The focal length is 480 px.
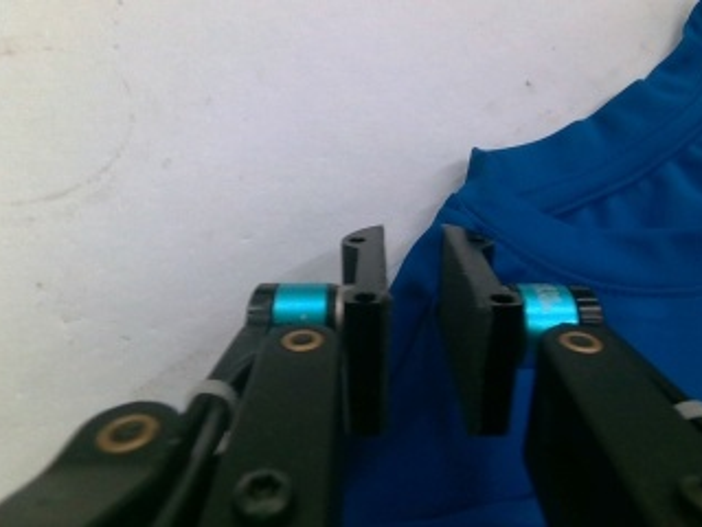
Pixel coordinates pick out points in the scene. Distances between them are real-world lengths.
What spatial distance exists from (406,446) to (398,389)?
0.011 metres

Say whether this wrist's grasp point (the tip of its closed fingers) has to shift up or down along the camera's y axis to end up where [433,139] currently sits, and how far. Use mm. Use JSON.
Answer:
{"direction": "up", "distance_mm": 37}

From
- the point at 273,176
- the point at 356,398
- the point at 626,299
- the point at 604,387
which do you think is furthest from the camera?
the point at 273,176

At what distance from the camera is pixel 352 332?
76 millimetres

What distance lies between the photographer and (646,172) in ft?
0.391

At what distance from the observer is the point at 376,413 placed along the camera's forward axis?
0.080 m

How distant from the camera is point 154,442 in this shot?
56mm

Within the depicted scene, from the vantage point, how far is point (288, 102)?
135mm

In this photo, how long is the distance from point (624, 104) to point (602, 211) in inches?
1.85

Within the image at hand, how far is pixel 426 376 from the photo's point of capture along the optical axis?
0.312 ft

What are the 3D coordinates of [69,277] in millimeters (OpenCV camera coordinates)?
(-64, 3, 110)

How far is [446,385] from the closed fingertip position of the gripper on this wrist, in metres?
0.028

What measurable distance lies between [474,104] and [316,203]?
2.28 inches

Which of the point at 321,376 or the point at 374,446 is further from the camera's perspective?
the point at 374,446

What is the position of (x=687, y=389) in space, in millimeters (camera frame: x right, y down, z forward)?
(72, 27, 97)

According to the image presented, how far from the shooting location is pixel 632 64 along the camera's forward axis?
5.98 inches

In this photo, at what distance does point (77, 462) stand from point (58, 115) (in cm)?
10.7

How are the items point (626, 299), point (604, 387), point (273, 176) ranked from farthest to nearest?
point (273, 176) → point (626, 299) → point (604, 387)

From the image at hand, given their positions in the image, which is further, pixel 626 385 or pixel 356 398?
pixel 356 398

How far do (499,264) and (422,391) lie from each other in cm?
3.3

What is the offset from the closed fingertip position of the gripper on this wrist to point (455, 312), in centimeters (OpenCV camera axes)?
(0.5, 0.7, -2.4)

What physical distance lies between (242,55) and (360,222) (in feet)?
0.209

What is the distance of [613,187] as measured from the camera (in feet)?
0.379

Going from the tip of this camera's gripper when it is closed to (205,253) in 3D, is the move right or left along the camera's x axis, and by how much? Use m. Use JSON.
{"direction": "left", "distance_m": 0.049}

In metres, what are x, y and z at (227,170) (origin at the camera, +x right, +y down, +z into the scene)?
(-0.032, -0.024, 0.124)

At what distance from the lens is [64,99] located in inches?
5.10

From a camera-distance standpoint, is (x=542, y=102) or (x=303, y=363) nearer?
(x=303, y=363)
